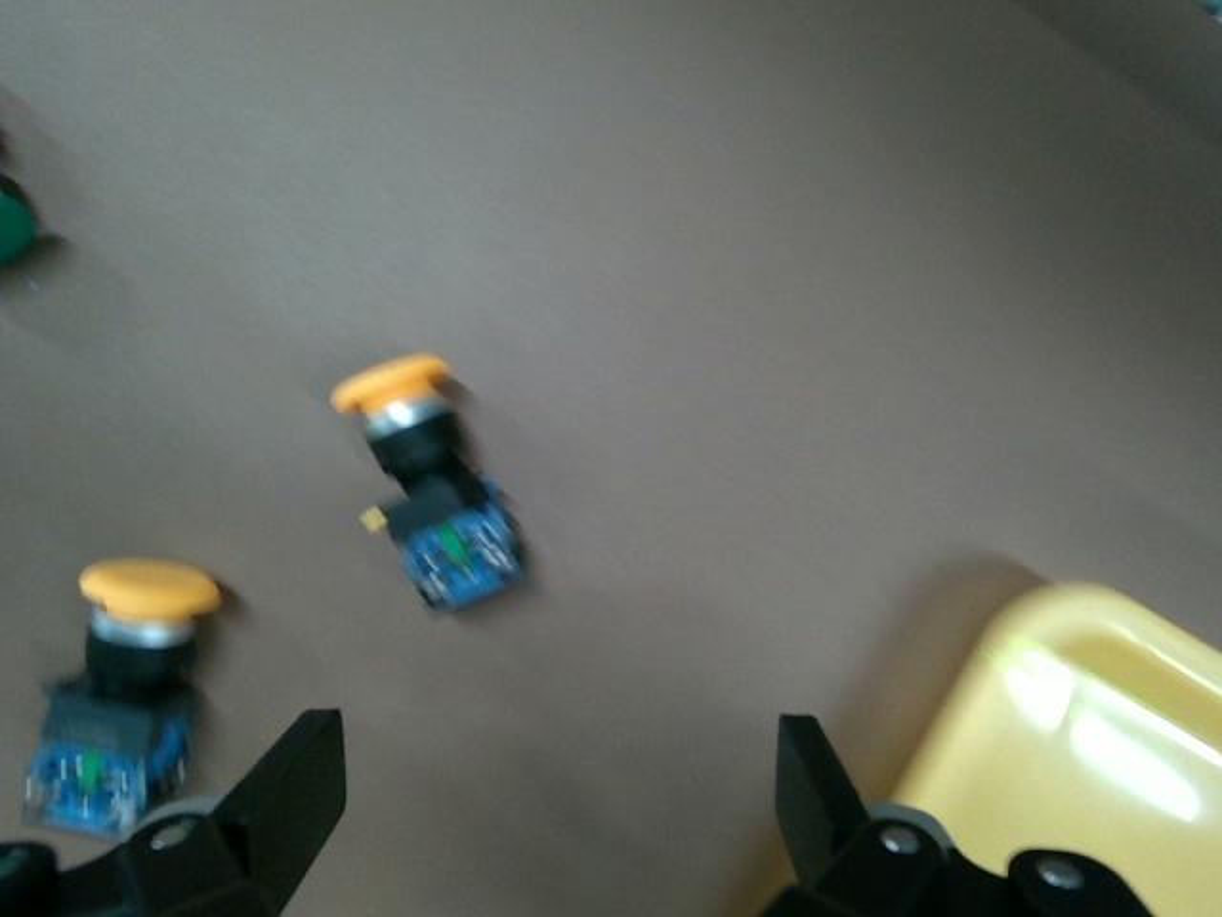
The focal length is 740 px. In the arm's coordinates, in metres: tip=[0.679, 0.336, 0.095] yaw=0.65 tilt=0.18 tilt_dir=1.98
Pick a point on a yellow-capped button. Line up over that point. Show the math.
Yellow-capped button: pixel (138, 591)
Where the gripper would land: (571, 646)
Error right in the image ≈ -0.137 m
Error up in the image ≈ 0.025 m
Image right, in the arm's axes = (cos(yaw), sin(yaw)) = (cos(0.65), sin(0.65)) = (0.796, 0.605)
Image up, in the arm's axes = (-sin(yaw), cos(yaw)) = (-0.605, 0.796)
Move = error right * image right + error up * image up = -0.137 * (0.796, 0.605) + 0.025 * (-0.605, 0.796) = (-0.124, -0.063) m
New position = tip + move = (0.679, 0.336) + (-0.124, -0.063) = (0.555, 0.273) m
Length of the move = sqrt((-0.124)^2 + (-0.063)^2) = 0.139 m
Lined up already (within 0.02 m)? 0.139 >= 0.02, so no
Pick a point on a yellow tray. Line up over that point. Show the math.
Yellow tray: pixel (1075, 736)
Where the gripper would land: (571, 646)
Error right in the image ≈ 0.185 m
Error up in the image ≈ -0.038 m
Image right, in the arm's axes = (cos(yaw), sin(yaw)) = (cos(0.65), sin(0.65)) = (0.796, 0.605)
Image up, in the arm's axes = (-sin(yaw), cos(yaw)) = (-0.605, 0.796)
Move = error right * image right + error up * image up = 0.185 * (0.796, 0.605) + (-0.038) * (-0.605, 0.796) = (0.170, 0.082) m
New position = tip + move = (0.679, 0.336) + (0.170, 0.082) = (0.849, 0.418) m
Length of the move = sqrt(0.170^2 + 0.082^2) = 0.189 m
Lined up already (within 0.02 m)? 0.189 >= 0.02, so no
